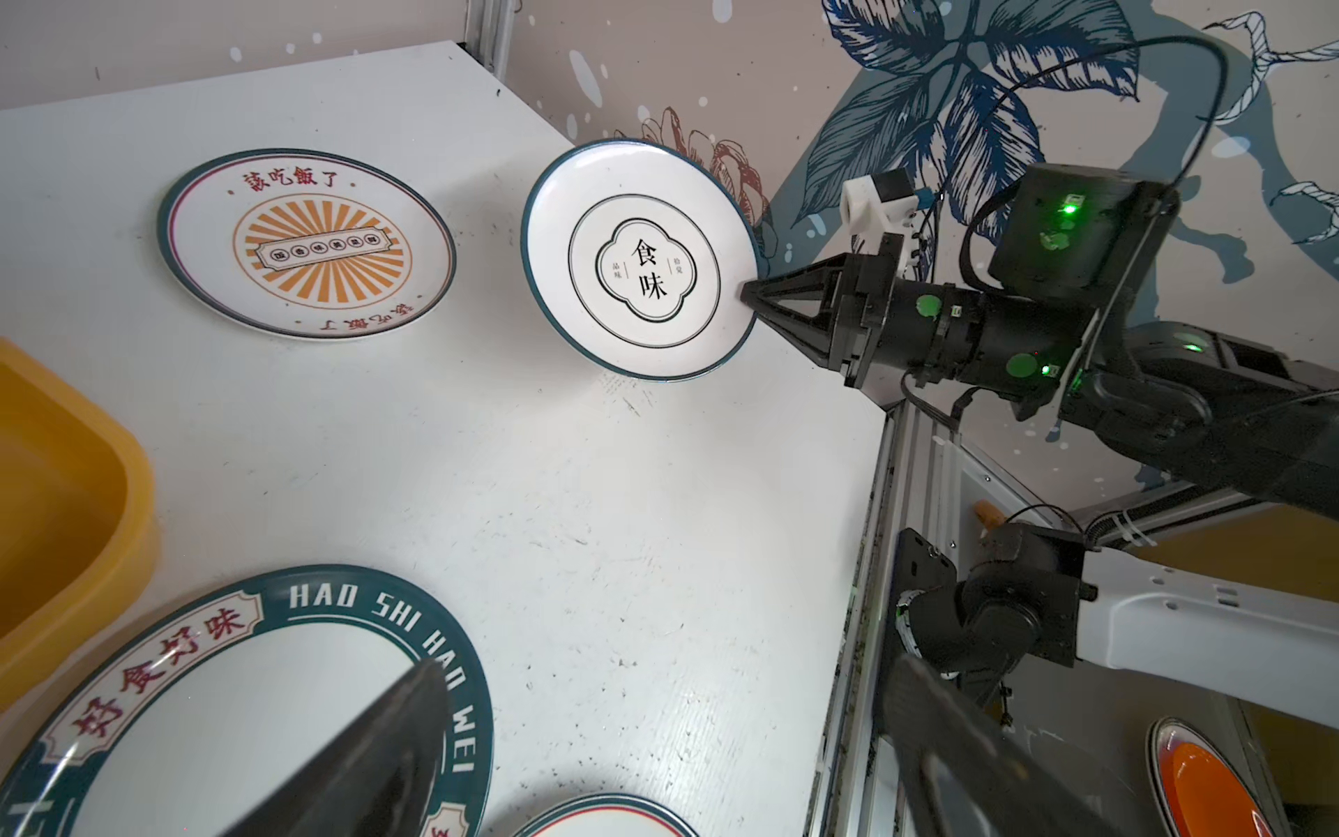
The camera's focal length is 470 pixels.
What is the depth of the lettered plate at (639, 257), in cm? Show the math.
Physical size ≈ 17.5 cm
Opposite edges: (629, 374), (648, 143)
Apparent size = sqrt((648 - 629)^2 + (374 - 143)^2) = 232 px
Depth = focal length * physical size / apparent size = 470 * 17.5 / 232 = 35.5 cm
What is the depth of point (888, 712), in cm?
9.7
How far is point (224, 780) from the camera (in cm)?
21.3
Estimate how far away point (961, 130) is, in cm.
45.5
